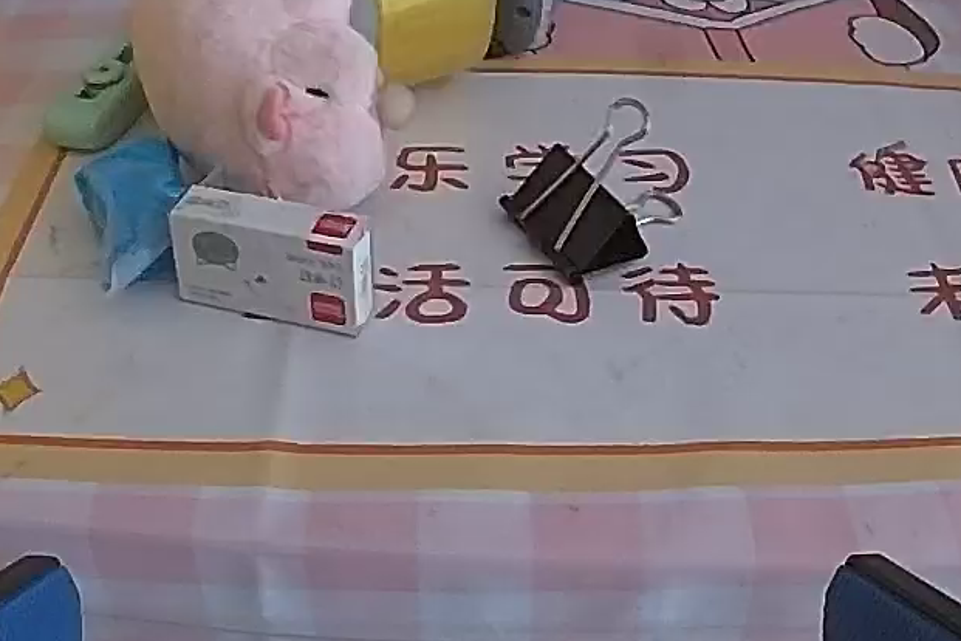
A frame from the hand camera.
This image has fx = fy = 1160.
If the image's left-right axis were reversed, which side of the pink plush pig would the black binder clip be on: left or right? Answer: left
If a marble started at the pink plush pig and rolled straight toward the left edge of the photo, would it cross the photo's centre line? Answer: no
When a scanner sweeps this picture from top to bottom, does it reach the black binder clip later than the pink plush pig? Answer: yes
For a grab at the centre of this view, which way would the grab be too far relative to the small white box at x=274, y=262, left or right? Answer: right
